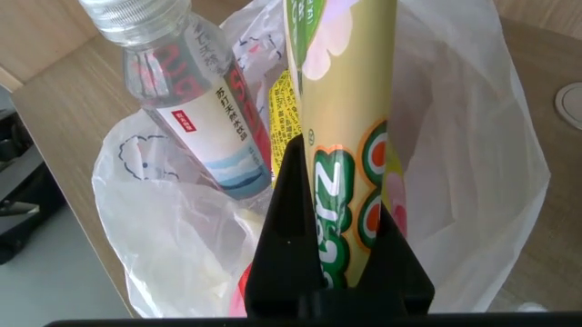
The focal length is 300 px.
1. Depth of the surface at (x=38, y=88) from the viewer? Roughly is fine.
40 cm.
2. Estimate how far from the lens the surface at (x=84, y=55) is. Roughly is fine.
42 cm.
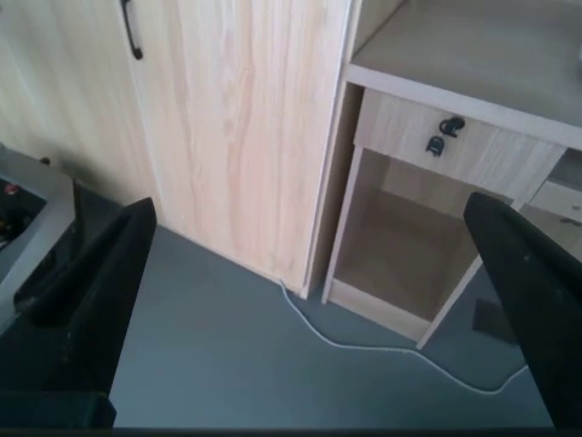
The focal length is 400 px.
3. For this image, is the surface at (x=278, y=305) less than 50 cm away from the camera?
Nope.
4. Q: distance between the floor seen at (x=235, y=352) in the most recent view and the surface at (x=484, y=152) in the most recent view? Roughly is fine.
71 cm.
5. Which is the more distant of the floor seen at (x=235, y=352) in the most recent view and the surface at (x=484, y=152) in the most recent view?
The floor seen at (x=235, y=352) in the most recent view.
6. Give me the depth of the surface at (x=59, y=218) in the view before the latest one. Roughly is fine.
110 cm.
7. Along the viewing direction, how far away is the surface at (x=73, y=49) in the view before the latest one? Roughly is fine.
44 cm.
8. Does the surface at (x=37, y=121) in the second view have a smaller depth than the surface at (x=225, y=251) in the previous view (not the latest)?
Nope.
